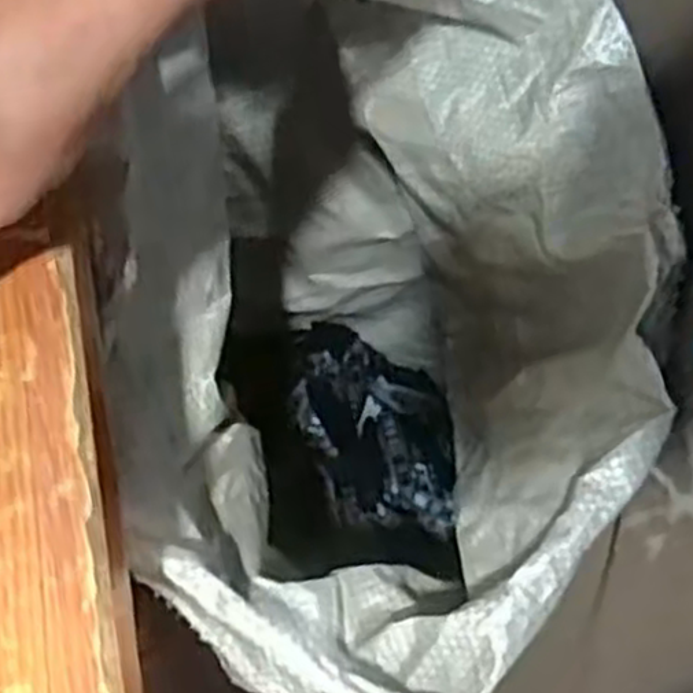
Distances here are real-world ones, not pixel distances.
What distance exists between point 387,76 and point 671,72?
0.148 metres

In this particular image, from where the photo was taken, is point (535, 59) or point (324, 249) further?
point (324, 249)

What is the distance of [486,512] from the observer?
51.1 cm

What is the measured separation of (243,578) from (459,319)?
0.278 metres

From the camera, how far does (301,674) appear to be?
416 mm

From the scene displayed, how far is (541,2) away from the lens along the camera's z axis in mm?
477

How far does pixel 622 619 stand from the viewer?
457mm

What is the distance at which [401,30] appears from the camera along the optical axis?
55.4 centimetres

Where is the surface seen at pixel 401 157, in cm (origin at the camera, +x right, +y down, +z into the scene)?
(3.1, -10.5, 55.4)

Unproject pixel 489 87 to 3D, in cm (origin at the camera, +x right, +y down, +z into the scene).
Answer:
(7.3, -13.2, 50.6)

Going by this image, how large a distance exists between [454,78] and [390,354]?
421 millimetres

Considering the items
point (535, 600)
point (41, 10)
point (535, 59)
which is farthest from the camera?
point (535, 59)

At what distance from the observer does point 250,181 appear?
729 mm

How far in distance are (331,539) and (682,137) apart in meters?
0.535

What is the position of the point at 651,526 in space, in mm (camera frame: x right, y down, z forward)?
(140, 82, 464)

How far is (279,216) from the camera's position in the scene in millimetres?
795

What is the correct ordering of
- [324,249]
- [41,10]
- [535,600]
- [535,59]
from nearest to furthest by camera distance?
1. [41,10]
2. [535,600]
3. [535,59]
4. [324,249]

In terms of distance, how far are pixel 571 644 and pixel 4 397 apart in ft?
0.883

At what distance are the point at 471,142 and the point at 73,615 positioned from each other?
0.968 feet

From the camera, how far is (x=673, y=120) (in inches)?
19.11

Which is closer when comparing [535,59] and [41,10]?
[41,10]

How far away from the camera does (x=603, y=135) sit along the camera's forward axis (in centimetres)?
47.8
